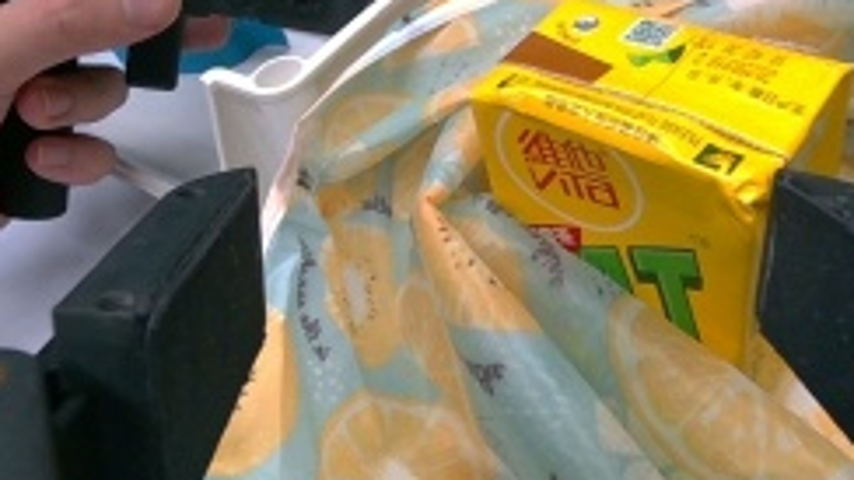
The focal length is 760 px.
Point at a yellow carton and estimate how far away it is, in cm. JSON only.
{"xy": [649, 117], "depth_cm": 13.8}
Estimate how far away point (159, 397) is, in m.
0.067
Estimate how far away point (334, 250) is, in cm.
21.9
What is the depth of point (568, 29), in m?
0.164
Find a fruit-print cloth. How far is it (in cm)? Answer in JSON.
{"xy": [491, 436], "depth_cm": 15.5}
